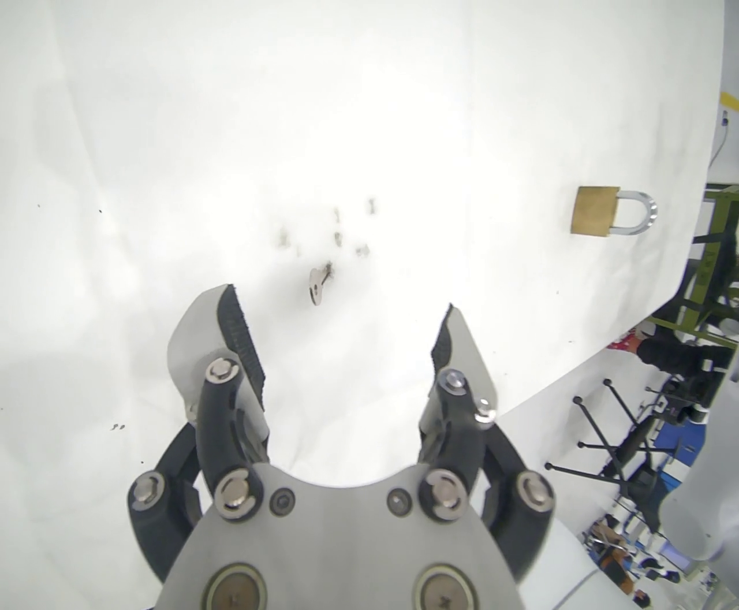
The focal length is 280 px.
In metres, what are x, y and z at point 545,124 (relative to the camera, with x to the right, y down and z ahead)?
(0.155, -0.145, 0.206)

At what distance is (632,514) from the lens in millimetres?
3777

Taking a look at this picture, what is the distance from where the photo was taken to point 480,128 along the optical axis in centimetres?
18.1

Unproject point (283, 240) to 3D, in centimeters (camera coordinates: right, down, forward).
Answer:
(-3.6, -3.7, 15.0)

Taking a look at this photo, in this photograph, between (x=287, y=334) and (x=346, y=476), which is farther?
(x=346, y=476)

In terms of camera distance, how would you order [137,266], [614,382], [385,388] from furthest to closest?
[614,382]
[385,388]
[137,266]

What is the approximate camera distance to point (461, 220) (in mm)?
199

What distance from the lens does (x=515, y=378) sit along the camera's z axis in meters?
0.31

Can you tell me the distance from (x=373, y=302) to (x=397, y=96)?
12.2cm

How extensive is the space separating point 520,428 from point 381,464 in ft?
6.46

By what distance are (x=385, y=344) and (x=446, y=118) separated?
0.506 feet

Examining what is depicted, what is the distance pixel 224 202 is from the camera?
0.433 ft

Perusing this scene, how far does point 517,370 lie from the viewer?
0.31 metres

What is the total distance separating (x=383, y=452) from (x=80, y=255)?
25.4 centimetres

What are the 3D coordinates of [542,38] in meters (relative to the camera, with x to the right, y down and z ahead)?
(0.140, -0.194, 0.180)

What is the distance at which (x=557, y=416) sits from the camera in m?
1.94

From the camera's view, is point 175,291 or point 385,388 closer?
point 175,291

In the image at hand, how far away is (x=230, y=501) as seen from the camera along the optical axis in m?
0.06

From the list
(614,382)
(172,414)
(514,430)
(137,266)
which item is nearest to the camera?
(137,266)

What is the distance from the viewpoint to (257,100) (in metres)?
0.12

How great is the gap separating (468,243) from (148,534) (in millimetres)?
229

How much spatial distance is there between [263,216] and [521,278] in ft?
0.78
